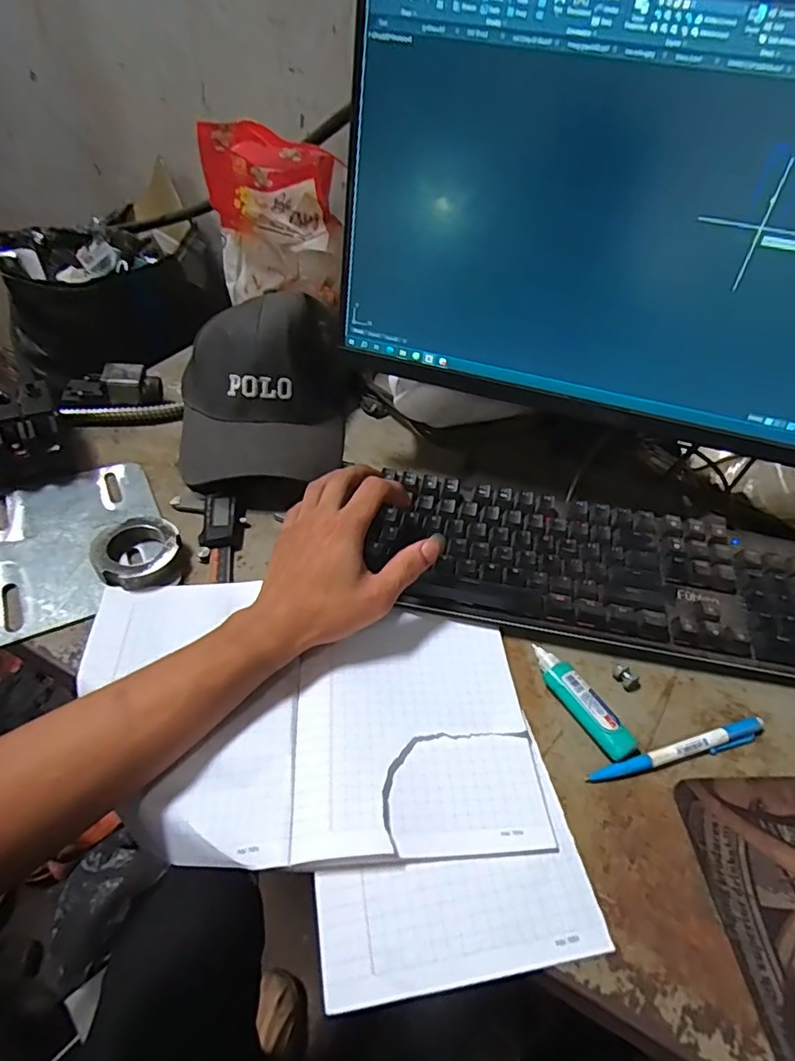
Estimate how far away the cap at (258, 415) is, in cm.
54.5
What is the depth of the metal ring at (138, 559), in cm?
44.7
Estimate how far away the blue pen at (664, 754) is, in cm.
37.0
